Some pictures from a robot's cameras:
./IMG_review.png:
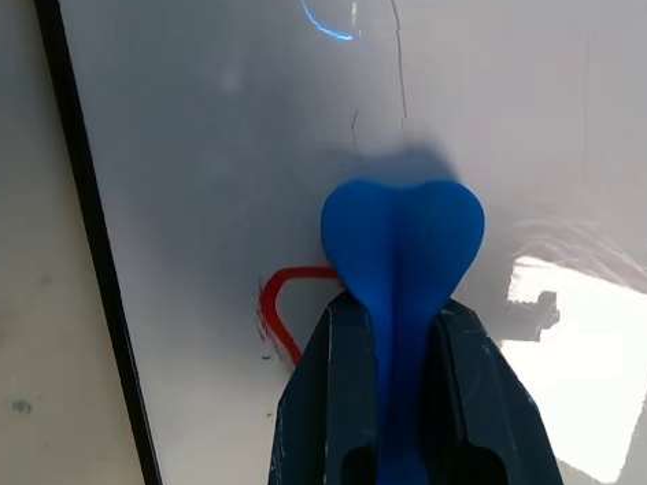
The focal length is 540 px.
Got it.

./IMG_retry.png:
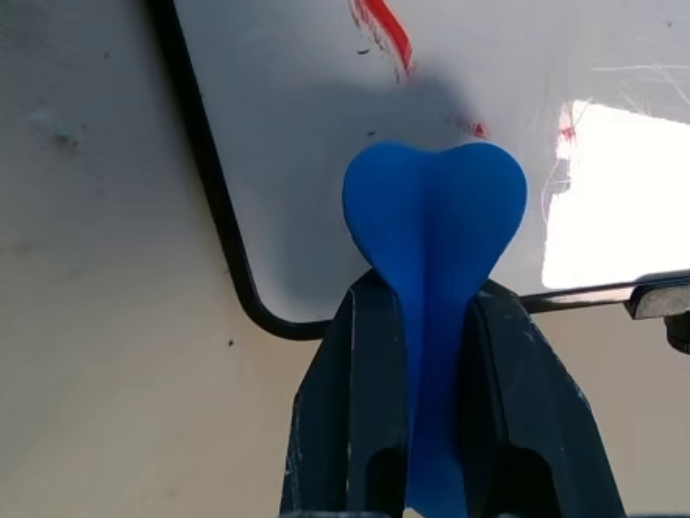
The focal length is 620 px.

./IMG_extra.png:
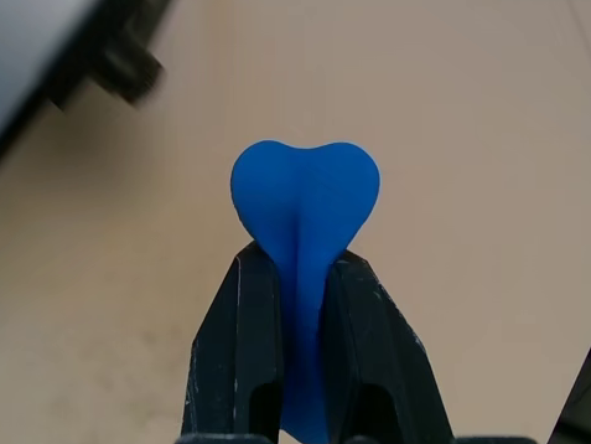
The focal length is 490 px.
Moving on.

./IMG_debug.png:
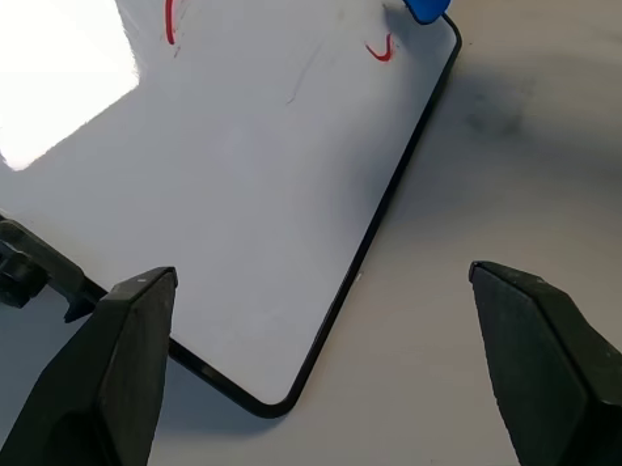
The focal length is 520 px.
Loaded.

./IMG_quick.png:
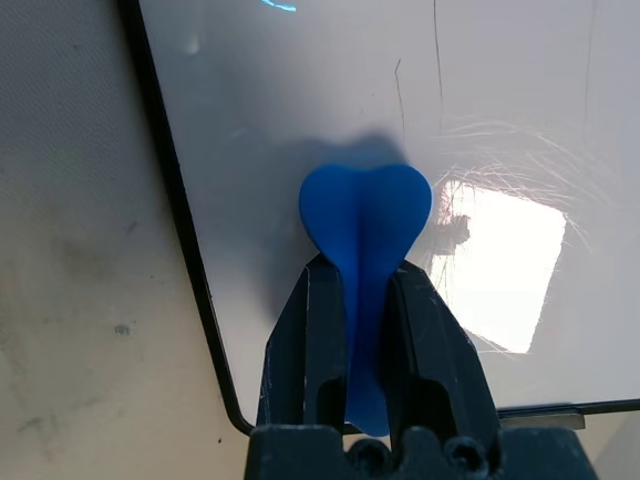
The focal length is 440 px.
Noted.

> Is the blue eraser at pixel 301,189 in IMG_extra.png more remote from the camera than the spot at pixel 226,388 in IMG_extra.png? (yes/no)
Yes
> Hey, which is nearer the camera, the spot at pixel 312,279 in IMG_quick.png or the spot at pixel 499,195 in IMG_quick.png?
spot at pixel 312,279 in IMG_quick.png
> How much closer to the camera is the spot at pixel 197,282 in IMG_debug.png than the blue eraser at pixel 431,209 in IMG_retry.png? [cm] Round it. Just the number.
3
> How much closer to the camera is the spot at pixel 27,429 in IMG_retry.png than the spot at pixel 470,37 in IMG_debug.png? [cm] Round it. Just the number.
3
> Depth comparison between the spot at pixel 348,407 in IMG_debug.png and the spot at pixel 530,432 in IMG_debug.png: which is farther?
spot at pixel 348,407 in IMG_debug.png
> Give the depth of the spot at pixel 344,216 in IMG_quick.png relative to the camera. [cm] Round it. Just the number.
11
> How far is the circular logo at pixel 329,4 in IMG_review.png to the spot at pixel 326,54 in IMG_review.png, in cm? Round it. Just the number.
1
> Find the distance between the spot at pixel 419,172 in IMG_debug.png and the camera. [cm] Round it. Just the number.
13
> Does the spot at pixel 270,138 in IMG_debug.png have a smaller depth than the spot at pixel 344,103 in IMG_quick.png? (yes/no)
Yes
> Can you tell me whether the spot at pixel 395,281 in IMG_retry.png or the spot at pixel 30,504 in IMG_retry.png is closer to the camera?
spot at pixel 395,281 in IMG_retry.png
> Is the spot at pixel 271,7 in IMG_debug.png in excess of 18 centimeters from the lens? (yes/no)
No
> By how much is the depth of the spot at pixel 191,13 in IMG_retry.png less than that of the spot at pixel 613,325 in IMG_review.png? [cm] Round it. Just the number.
3
